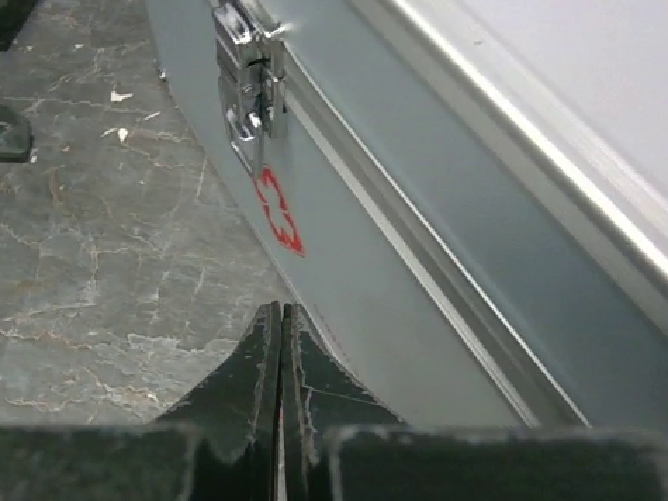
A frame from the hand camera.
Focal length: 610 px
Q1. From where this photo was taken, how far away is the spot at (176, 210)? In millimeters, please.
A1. About 260 millimeters

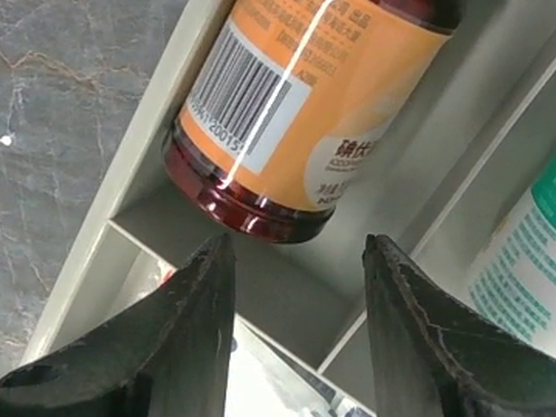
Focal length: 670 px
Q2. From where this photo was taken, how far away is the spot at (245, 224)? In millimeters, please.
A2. About 148 millimeters

